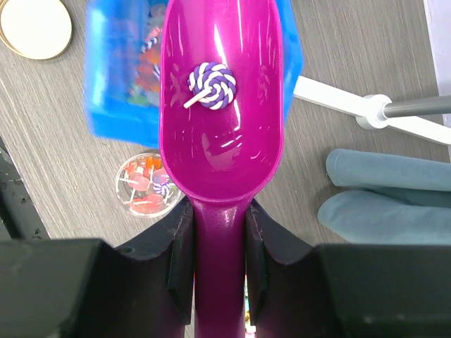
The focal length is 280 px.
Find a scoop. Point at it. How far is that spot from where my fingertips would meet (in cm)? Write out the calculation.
Where the fingertips would meet: pixel (221, 202), depth ≈ 14.9 cm
Scoop: pixel (221, 154), depth ≈ 13.9 cm
Forward = object depth - fingertip depth = 13.9 - 14.9 = -1.0 cm
Right of the fingertips ≈ 0.0 cm
Down from the fingertips ≈ -2.5 cm
Distance = sqrt(forward^2 + right^2 + down^2) = sqrt((-1.0)^2 + 0.0^2 + (-2.5)^2) = 2.7 cm
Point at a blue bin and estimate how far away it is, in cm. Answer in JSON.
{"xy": [116, 22], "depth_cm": 19.1}
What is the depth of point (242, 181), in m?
0.125
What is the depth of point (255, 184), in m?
0.121
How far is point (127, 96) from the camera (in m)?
0.213
